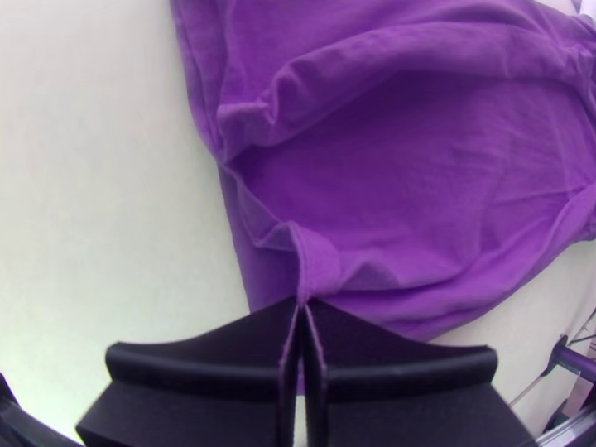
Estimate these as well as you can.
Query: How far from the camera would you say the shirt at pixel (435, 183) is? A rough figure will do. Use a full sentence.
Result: The distance from the camera to the shirt at pixel (435, 183) is 15 cm.
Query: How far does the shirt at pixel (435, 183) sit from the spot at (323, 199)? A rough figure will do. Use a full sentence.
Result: The estimated distance from the shirt at pixel (435, 183) to the spot at (323, 199) is 7 cm.
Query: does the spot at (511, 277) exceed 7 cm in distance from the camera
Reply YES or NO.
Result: YES.
